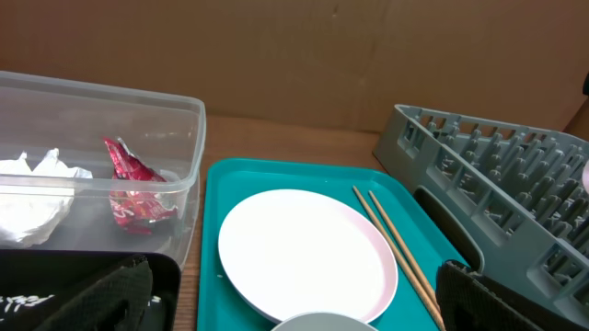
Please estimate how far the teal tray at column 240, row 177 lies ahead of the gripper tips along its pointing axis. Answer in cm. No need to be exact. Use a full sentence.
Ignoring sideways offset, the teal tray at column 240, row 177 is ahead of the fingertips along the approach axis by 30cm.
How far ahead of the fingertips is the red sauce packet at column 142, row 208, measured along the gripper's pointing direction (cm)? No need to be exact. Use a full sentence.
Along where the gripper points, the separation between its tips and the red sauce packet at column 142, row 208 is 12cm.
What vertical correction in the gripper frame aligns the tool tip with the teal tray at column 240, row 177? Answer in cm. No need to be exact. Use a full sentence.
For the arm to point straight at the teal tray at column 240, row 177, its up/down shift in the gripper's own frame is 13cm down.
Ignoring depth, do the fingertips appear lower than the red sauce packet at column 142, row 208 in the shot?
Yes.
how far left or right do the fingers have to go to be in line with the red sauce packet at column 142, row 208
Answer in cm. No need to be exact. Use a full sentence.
Lining my fingers up with the red sauce packet at column 142, row 208 takes a sideways move of 11cm to the left.
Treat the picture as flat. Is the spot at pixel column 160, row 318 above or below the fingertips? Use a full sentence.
In the picture, the spot at pixel column 160, row 318 is below the fingertips.
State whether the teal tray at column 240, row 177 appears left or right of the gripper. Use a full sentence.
Relative to the gripper, the teal tray at column 240, row 177 is on the left.
